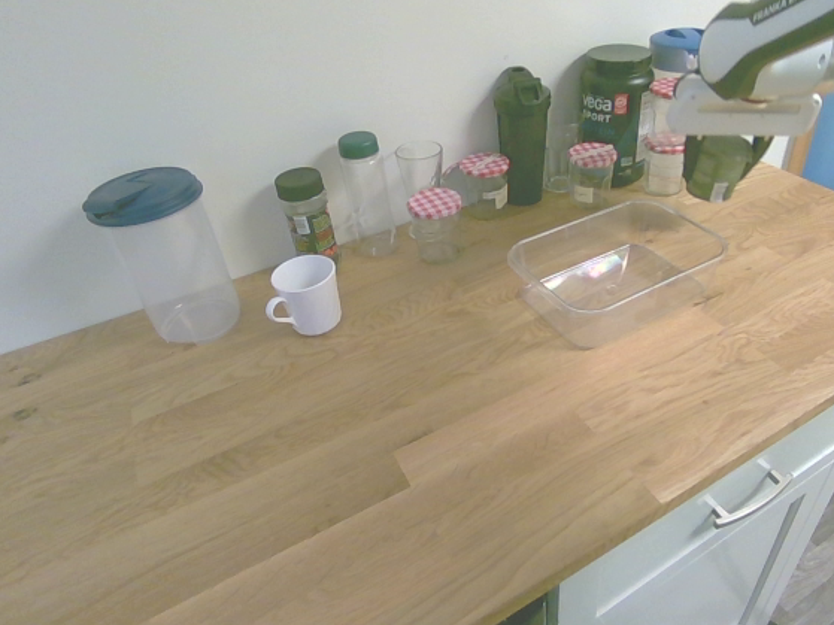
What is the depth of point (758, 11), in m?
0.55
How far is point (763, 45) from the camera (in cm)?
55.1
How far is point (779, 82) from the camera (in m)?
0.61
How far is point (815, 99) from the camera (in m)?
0.76
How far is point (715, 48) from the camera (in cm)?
60.5
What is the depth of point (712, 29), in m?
0.61
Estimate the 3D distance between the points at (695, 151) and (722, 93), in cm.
22.2
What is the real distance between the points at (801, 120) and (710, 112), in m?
0.13
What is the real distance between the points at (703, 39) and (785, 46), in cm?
11.4
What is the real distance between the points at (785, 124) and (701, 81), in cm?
14.3
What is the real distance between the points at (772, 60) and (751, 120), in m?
0.25
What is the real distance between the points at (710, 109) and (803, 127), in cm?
13.9
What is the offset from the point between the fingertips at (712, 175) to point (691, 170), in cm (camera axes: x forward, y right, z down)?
-2.2, -4.0, -0.3
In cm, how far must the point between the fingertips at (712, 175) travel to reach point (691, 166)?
5.2
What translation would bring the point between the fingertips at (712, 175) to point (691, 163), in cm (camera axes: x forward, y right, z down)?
-3.4, -4.4, -1.1
